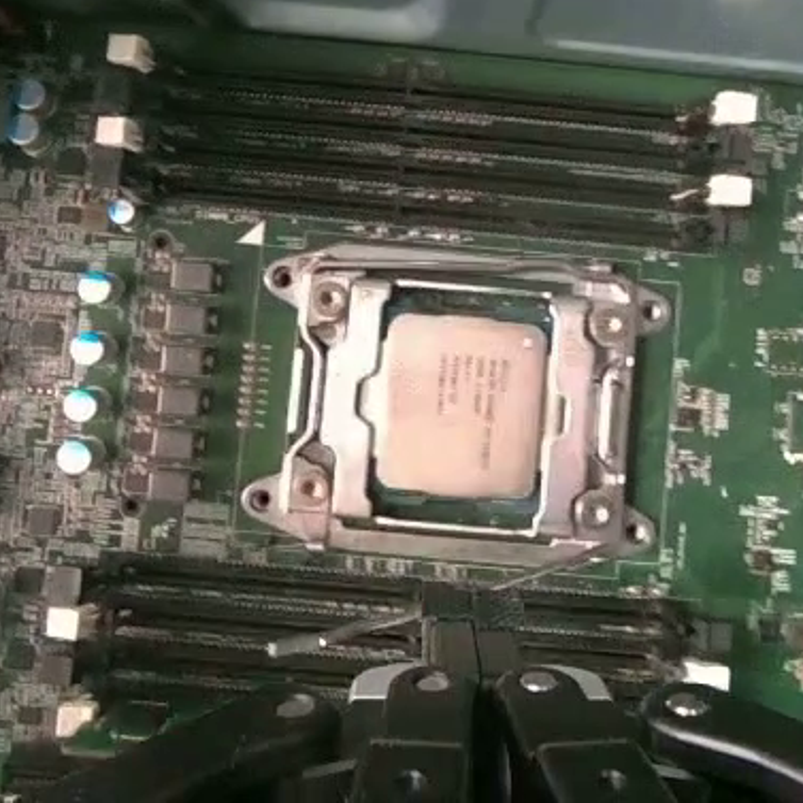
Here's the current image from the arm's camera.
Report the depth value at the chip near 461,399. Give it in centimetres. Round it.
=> Maybe 21 centimetres.
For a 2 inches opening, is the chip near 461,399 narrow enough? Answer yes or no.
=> Yes.
